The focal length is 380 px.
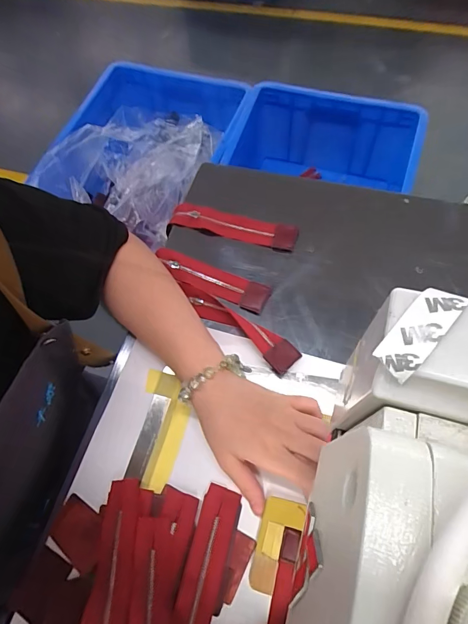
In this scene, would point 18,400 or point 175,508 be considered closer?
point 18,400

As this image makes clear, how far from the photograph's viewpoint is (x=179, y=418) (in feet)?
1.254

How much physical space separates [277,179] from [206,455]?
1.142ft

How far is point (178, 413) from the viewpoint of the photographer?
1.262 ft

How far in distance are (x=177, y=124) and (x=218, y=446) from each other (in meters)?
0.797

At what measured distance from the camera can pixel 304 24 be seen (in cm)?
187.8

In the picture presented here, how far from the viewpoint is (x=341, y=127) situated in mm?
853

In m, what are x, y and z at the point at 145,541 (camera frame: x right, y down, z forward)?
(-0.077, 0.200, 0.335)

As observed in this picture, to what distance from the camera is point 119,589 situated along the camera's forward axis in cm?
32.3

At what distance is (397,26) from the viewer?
1932 mm

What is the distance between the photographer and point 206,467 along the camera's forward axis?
360 millimetres

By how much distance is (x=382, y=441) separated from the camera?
0.127m

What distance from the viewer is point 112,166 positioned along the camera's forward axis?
84.3cm

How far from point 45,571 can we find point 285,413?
254 mm

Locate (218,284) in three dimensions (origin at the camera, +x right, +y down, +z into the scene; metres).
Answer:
(-0.018, -0.032, 0.446)

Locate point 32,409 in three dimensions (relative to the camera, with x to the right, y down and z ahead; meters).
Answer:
(-0.167, 0.081, 0.317)

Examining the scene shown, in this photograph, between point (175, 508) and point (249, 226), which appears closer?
point (175, 508)

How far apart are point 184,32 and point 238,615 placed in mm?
2612

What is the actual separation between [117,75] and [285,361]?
36.19 inches

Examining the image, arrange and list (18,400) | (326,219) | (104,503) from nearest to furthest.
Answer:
1. (18,400)
2. (104,503)
3. (326,219)

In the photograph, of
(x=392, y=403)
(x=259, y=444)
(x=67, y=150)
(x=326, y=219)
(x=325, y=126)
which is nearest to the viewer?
(x=392, y=403)

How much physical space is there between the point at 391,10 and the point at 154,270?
270.1 centimetres

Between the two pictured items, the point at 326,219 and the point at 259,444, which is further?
the point at 326,219
